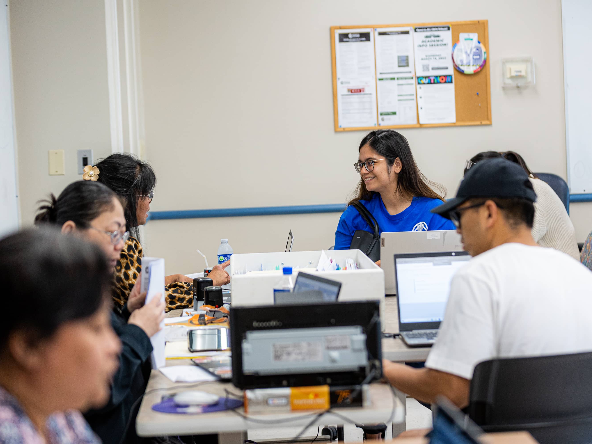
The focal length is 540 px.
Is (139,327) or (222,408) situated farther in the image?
(139,327)

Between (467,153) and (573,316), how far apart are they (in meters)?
2.80

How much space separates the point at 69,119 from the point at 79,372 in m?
2.39

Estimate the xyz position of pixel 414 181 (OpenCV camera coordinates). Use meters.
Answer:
(0.63, -0.21, 2.85)

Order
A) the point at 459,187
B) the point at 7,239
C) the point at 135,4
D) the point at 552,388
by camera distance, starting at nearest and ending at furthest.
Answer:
the point at 7,239 → the point at 552,388 → the point at 459,187 → the point at 135,4

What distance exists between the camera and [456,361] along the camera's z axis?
115 cm

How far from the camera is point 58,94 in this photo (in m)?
2.86

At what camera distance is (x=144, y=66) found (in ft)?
12.3

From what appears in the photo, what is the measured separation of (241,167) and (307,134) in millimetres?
519

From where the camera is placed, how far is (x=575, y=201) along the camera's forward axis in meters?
3.72

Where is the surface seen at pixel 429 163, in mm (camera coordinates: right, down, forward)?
(952, -417, 3787)

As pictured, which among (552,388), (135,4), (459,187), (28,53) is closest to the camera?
(552,388)

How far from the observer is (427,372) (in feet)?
4.00

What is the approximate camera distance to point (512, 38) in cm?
373

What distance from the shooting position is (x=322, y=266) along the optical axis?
193cm

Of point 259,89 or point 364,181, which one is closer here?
point 364,181

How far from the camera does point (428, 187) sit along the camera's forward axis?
9.64 ft

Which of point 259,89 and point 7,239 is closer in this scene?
point 7,239

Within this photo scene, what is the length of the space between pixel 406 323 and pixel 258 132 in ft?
7.67

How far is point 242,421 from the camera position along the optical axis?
1164 millimetres

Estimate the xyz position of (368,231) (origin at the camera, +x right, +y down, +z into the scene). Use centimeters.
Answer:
(38, 5, 279)

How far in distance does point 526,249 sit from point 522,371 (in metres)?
0.29

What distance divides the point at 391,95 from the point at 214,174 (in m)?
1.36
